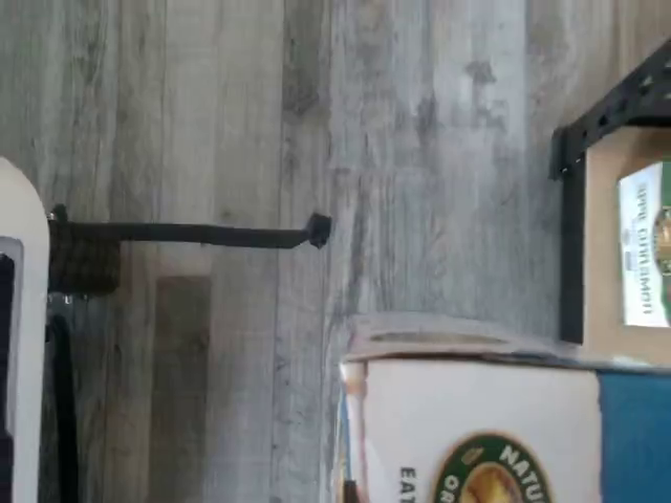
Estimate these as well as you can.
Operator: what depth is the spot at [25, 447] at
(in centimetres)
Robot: approx. 38.2 centimeters
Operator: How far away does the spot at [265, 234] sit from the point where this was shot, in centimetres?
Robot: approx. 63.9 centimeters
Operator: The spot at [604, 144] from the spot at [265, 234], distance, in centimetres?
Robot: approx. 32.6 centimeters
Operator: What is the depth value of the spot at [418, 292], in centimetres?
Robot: approx. 62.7 centimeters
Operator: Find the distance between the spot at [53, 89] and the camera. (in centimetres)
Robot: approx. 65.8 centimeters
